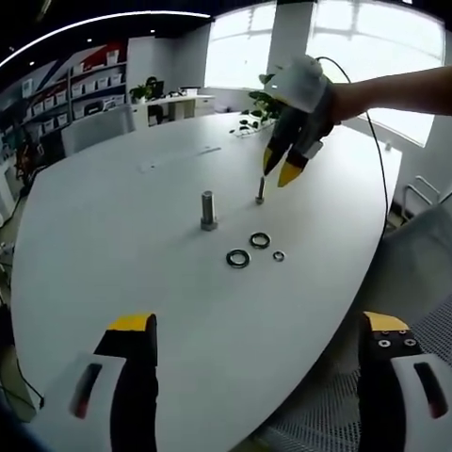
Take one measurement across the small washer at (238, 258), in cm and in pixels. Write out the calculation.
Physical span ≈ 3.5 cm
Edge pixels: (226, 258), (250, 258)
Apparent span = 250 - 226 = 24 px
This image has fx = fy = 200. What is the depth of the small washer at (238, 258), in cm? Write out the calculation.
Distance = focal length × physical span / apparent span = 200 × 3.5 / 24 = 29.2 cm
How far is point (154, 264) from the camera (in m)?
0.27
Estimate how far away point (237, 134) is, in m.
0.82
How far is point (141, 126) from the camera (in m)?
1.94
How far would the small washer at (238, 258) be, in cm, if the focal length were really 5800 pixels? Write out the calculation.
Distance = focal length × physical span / apparent span = 5800 × 3.5 / 24 = 845.8 cm
